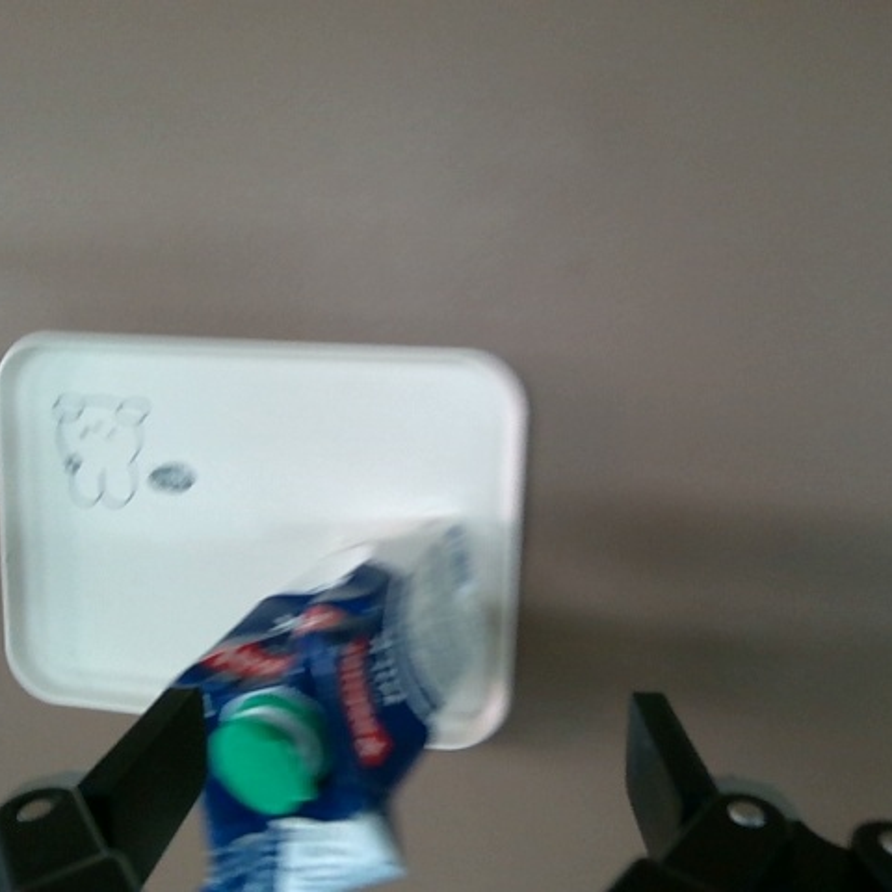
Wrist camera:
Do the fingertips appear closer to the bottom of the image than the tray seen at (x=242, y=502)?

Yes.

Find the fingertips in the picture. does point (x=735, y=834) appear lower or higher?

In the picture, point (x=735, y=834) appears lower than the fingertips.

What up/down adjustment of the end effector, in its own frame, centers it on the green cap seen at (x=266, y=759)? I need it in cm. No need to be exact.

The gripper should go 3 centimeters down.

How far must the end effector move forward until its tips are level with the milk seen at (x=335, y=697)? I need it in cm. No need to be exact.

5 centimeters in the pointing direction.

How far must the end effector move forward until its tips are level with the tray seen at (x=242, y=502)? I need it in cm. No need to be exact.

25 centimeters in the pointing direction.

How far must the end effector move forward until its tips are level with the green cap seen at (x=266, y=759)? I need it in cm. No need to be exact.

3 centimeters in the pointing direction.

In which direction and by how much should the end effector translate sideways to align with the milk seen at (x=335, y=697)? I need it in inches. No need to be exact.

1 inch left, more or less.

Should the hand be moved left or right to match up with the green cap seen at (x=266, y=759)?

From what I can see, left.

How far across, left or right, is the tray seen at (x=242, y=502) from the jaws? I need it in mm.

Around 116 millimeters left.

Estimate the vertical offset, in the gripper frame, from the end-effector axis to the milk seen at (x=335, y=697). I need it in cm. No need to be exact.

Move 2 centimeters down.

